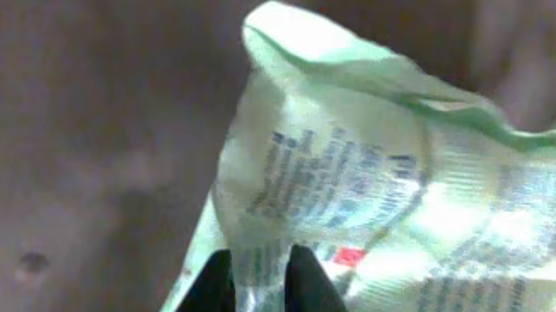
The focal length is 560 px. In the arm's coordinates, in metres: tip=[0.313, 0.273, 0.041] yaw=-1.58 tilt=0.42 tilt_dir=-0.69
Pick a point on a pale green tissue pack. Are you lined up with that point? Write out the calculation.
Pale green tissue pack: at (379, 167)
Going straight down, the gripper lands at: (232, 225)
Error right in the picture: about 0.019 m
Error up in the picture: about 0.020 m
Picture right, in the arm's axes = (cos(yaw), sin(yaw)) = (cos(-1.58), sin(-1.58)) = (-0.009, -1.000)
Picture up, in the arm's axes = (-sin(yaw), cos(yaw)) = (1.000, -0.009)
Move = error right * picture right + error up * picture up = 0.019 * (-0.009, -1.000) + 0.020 * (1.000, -0.009) = (0.020, -0.019) m
Target = tip + move = (0.313, 0.273) + (0.020, -0.019) = (0.333, 0.254) m
Distance to move = sqrt(0.020^2 + (-0.019)^2) = 0.028 m
Lined up (within 0.02 m)? 0.028 >= 0.02, so no
